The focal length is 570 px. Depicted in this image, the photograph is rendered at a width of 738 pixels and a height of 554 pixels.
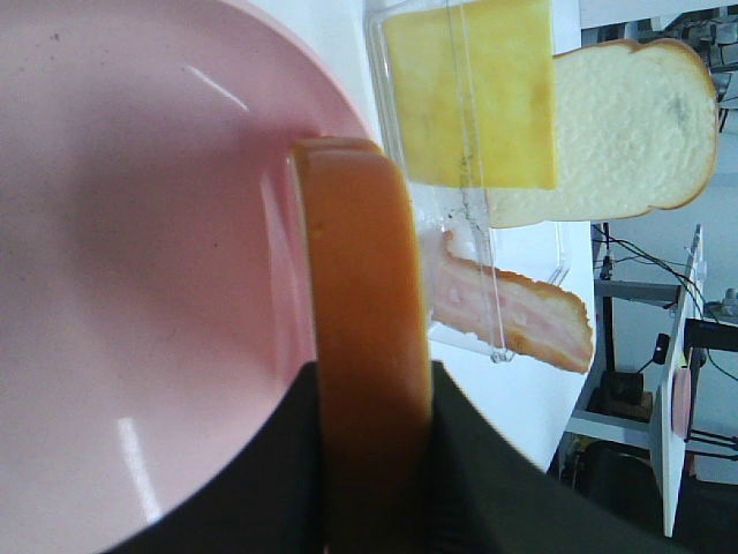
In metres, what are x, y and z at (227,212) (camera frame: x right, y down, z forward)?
(-0.048, -0.013, 0.195)

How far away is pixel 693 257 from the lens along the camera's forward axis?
2.106 meters

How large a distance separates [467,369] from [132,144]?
0.286 m

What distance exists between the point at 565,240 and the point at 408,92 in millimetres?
183

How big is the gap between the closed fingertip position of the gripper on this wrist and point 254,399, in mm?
101

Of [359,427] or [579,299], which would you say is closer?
[359,427]

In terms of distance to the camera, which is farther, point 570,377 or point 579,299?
point 570,377

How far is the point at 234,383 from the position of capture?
202mm

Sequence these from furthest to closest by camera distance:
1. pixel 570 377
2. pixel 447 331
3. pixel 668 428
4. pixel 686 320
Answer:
1. pixel 686 320
2. pixel 668 428
3. pixel 570 377
4. pixel 447 331

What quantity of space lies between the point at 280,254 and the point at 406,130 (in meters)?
0.103

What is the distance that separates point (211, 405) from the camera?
0.633 feet

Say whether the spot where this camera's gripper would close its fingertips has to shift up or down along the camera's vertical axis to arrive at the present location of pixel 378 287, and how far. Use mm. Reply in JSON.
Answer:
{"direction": "up", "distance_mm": 26}

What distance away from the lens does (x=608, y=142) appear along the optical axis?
333 millimetres

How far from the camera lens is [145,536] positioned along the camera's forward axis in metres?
0.063

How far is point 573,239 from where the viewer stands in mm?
611

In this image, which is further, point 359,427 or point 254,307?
point 254,307

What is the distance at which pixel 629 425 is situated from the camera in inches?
69.16

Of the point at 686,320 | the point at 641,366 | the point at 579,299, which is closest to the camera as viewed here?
the point at 579,299

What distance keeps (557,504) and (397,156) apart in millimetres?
237

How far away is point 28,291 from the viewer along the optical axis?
0.468 feet

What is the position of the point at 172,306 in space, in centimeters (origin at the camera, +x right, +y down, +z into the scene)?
(-6.1, 1.7, 17.9)

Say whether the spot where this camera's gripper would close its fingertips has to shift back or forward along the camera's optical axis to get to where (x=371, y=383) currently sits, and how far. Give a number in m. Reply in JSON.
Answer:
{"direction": "back", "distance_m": 0.033}

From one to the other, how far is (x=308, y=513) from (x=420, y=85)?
223mm

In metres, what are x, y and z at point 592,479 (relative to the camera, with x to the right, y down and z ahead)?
(0.860, 0.870, 2.196)

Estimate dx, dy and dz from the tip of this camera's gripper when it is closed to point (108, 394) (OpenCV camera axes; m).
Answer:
(-0.073, 0.009, 0.042)

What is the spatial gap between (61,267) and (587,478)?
2442mm

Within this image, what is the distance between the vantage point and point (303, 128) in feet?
0.677
